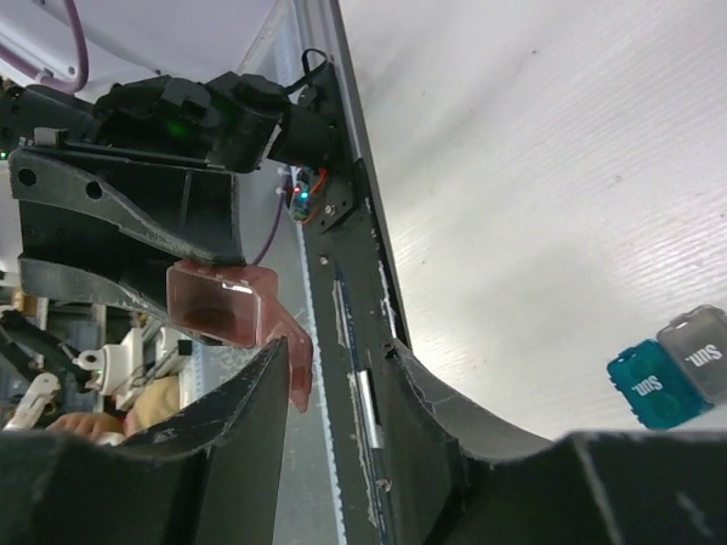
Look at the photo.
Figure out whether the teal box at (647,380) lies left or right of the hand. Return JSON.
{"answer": "right"}
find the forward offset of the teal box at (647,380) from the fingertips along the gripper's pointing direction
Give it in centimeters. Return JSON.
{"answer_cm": 2.9}
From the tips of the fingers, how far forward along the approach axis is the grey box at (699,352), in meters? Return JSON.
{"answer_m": 0.031}
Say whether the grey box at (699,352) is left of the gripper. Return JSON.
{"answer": false}
